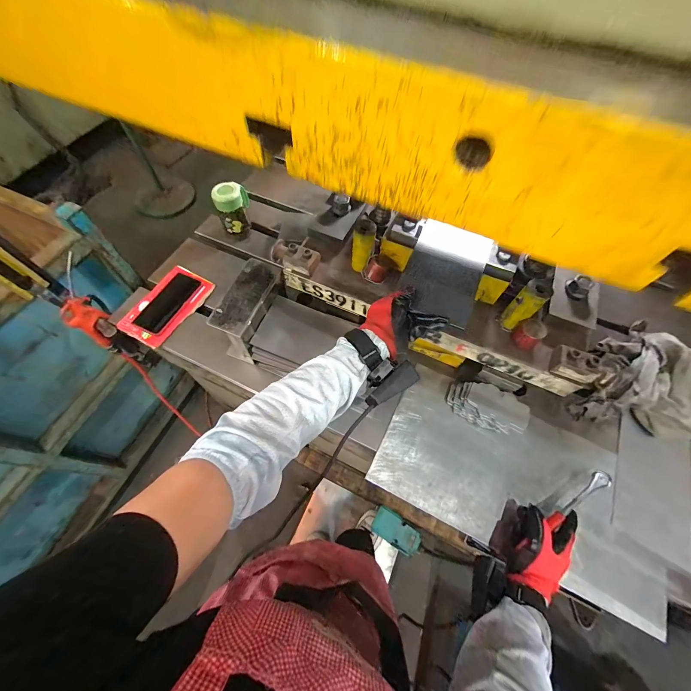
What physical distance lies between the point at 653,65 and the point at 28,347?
4.044 ft

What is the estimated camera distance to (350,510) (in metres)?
1.34

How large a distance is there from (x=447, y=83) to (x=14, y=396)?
3.985ft

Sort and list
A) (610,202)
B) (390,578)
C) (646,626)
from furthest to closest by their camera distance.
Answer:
1. (390,578)
2. (646,626)
3. (610,202)

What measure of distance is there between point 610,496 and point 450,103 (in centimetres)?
69.7

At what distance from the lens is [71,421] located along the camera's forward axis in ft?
3.30

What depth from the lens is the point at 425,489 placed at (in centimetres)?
55.9

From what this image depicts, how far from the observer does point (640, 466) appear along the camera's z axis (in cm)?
58.6

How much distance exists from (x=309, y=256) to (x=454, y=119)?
0.42 meters

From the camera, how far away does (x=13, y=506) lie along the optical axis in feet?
3.07

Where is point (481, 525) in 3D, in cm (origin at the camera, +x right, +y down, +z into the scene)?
(23.5, 31.1, 53.2)

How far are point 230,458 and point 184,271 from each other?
627mm

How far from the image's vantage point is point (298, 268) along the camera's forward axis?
23.27 inches

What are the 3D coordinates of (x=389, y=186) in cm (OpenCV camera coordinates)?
(3.3, -11.8, 22.9)

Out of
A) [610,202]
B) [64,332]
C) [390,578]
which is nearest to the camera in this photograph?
[610,202]

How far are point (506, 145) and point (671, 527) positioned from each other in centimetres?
74.8

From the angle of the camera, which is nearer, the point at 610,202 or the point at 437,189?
the point at 610,202

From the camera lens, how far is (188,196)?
7.831 feet

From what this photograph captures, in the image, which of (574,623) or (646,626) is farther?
(574,623)

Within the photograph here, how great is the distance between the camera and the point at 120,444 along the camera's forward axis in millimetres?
1322

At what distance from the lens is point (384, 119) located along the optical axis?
0.19 m

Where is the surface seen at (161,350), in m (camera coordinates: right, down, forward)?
(-0.409, 0.011, 0.687)

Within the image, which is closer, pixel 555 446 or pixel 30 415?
pixel 555 446
